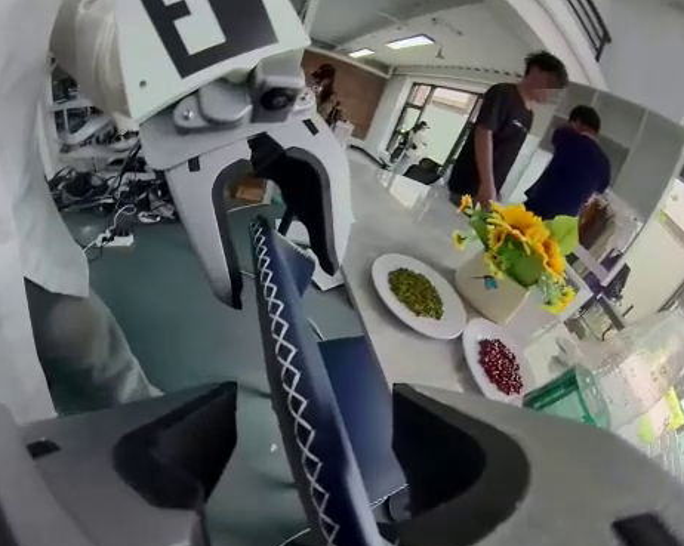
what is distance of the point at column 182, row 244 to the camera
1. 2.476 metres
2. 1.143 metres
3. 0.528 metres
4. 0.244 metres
2
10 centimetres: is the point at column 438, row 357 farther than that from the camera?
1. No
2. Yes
2
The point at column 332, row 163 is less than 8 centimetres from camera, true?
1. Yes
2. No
2
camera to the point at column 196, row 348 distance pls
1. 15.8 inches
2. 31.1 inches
2
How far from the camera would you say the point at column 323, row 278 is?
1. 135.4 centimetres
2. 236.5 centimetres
1
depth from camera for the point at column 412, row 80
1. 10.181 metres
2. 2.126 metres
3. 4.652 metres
3
